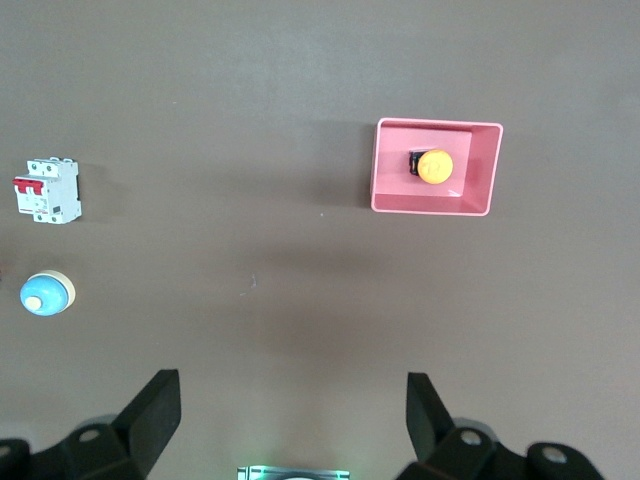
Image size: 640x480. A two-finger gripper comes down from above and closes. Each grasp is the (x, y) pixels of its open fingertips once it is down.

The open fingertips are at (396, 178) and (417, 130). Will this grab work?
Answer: No

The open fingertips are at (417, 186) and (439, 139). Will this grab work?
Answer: Yes

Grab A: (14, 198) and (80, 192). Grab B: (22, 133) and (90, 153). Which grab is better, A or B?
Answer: A

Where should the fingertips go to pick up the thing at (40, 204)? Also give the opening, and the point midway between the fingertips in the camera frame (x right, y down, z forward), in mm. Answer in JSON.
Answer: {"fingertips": [[42, 156], [57, 226]], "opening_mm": 90, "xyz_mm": [-347, -63, 488]}

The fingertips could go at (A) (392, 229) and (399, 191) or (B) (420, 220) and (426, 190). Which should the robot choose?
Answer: B

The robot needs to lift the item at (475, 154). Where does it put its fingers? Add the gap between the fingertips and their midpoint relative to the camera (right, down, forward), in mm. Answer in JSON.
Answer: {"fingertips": [[433, 218], [438, 194]], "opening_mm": 32, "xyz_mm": [146, -45, 501]}

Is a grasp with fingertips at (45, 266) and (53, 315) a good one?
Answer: Yes

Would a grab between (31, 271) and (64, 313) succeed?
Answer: Yes

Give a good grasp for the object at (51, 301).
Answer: [[31, 269], [71, 312]]

